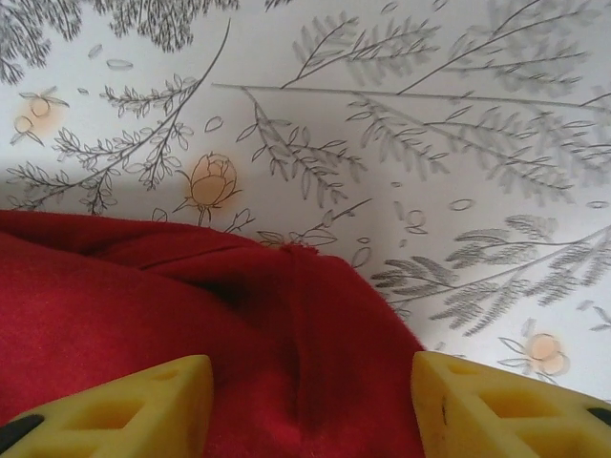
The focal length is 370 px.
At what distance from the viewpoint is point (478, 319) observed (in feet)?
0.441

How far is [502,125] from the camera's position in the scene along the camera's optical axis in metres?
0.126

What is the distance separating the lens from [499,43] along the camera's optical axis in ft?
0.405

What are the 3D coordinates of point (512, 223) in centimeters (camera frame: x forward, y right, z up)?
(13.0, 7.2, 0.2)

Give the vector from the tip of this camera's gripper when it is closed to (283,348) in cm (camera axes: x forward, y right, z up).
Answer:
(2.6, -0.9, -0.3)

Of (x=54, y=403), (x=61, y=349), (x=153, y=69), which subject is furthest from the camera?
(x=153, y=69)

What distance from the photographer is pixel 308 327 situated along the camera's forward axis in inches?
4.59

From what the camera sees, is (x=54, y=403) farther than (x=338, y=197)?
No

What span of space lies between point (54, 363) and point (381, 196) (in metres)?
0.115

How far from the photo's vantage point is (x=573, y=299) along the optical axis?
0.434ft

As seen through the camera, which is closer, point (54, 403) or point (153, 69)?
point (54, 403)

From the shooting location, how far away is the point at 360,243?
0.436 ft

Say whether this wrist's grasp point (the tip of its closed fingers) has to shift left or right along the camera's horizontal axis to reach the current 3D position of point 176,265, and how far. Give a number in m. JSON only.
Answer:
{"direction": "left", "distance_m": 0.045}

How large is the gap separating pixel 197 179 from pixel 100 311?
5.3cm

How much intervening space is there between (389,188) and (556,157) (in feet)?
0.191

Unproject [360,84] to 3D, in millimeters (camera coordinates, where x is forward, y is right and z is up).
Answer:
(127, 18, 49)

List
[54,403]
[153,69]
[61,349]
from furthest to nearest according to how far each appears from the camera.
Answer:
[153,69], [61,349], [54,403]

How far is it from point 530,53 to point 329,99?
0.069 metres

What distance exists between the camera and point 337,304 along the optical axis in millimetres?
119

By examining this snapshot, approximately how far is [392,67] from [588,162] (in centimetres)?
7.5

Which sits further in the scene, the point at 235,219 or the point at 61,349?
the point at 235,219

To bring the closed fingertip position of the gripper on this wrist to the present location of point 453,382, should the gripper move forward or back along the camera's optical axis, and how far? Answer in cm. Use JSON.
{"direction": "back", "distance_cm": 2.0}

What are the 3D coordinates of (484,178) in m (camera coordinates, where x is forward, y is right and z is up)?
(0.129, 0.061, 0.017)

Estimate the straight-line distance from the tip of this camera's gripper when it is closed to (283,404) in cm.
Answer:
2.7

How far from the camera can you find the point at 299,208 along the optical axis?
0.132 meters

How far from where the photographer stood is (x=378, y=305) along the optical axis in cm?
12.2

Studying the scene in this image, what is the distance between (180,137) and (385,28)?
0.261ft
